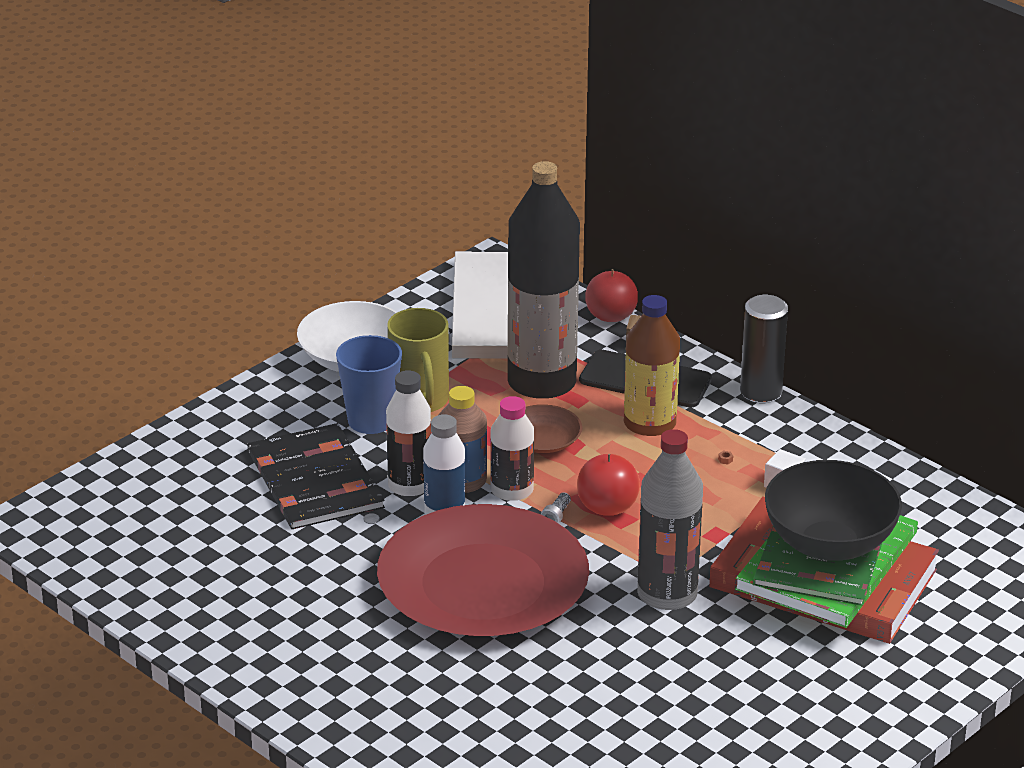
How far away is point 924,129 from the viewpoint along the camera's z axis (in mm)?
3632

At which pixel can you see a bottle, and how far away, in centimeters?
(670,527), 326.6 centimeters

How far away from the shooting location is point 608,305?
12.416ft

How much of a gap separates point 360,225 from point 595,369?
5.942 feet

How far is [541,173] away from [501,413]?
0.992 feet

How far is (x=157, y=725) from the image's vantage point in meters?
4.307

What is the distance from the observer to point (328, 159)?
566.4 cm

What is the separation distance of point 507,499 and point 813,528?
0.380m

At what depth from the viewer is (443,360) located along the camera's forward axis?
3625 mm

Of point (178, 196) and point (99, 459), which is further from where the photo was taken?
point (178, 196)

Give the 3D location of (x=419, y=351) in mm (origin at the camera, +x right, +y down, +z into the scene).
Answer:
(-114, -40, 3596)

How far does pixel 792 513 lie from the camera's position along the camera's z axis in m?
3.370

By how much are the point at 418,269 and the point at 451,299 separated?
1480mm

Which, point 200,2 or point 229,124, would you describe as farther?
point 200,2

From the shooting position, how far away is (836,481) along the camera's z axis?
3.387 meters

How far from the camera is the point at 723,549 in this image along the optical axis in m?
3.379

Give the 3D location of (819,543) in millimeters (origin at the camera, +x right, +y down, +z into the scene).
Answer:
(344, 178, 3262)

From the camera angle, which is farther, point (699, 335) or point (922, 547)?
point (699, 335)
